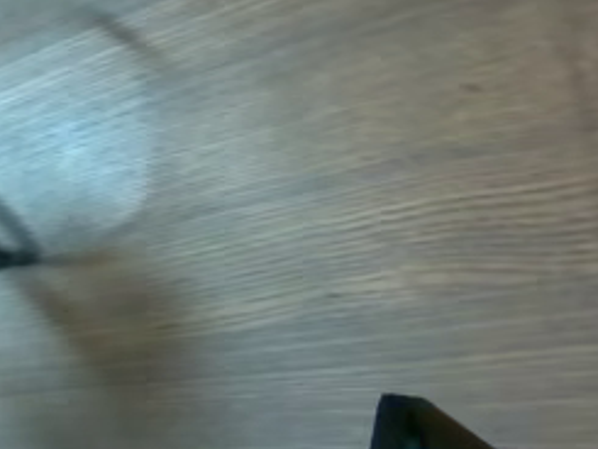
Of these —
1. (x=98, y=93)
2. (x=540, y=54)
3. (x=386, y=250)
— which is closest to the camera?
(x=540, y=54)

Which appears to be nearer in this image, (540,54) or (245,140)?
(540,54)

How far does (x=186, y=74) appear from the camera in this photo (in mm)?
351

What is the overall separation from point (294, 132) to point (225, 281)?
7.2 centimetres

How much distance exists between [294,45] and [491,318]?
13.1 cm

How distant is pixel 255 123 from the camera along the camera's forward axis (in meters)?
0.341

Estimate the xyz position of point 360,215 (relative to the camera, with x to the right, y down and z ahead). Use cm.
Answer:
(2.3, -0.4, 32.9)

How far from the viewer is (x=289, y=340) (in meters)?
0.345

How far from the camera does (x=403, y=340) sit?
1.077ft

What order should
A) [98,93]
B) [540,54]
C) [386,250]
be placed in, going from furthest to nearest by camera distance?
[98,93], [386,250], [540,54]

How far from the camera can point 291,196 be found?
339 mm

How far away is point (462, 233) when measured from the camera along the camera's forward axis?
0.316m

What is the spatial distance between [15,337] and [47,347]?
21 millimetres

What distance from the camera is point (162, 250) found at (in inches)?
14.29

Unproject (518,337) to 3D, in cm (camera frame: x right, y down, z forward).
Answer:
(7.7, 4.0, 31.3)

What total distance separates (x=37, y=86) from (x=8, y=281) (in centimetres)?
10.3

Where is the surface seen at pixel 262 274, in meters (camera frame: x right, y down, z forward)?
(-0.017, 0.021, 0.347)

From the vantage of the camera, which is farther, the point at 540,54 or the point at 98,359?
the point at 98,359

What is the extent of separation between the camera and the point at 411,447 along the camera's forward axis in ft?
0.299

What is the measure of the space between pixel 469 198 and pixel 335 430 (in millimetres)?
109

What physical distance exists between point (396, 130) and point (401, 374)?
0.095m

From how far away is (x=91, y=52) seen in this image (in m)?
0.367

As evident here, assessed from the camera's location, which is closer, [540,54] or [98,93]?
[540,54]
